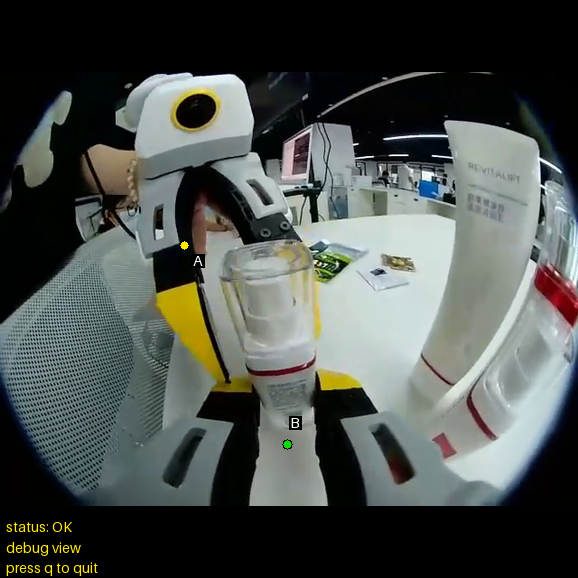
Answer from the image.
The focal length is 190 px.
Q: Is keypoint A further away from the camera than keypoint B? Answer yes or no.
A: No
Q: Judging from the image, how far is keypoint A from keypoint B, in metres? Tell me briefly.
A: Keypoint B lies at a distance from keypoint A of about 0.139 metres.
